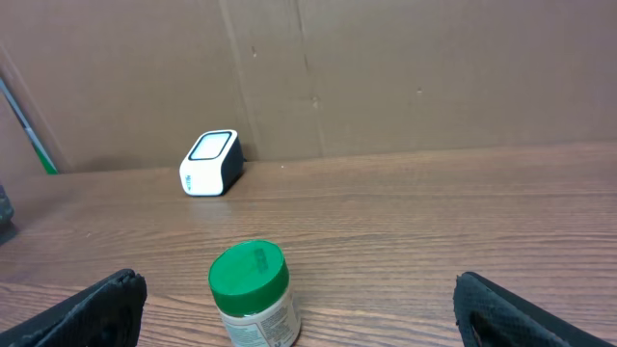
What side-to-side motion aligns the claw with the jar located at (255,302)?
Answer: left by 3.9 cm
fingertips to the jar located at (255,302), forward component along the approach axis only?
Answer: 10.6 cm
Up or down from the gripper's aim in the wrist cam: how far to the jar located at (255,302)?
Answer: down by 12.1 cm
